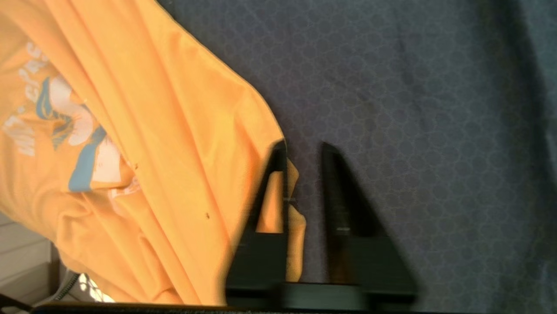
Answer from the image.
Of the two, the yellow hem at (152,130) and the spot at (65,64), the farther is the spot at (65,64).
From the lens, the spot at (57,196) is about 10.2 inches away.
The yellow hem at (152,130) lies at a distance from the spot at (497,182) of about 7.7 inches.
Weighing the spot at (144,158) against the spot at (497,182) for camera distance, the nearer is the spot at (497,182).
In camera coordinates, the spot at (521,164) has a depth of 4.6 inches.
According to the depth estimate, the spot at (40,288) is 54.0 inches from the camera.
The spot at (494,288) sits 5.0 inches from the camera.
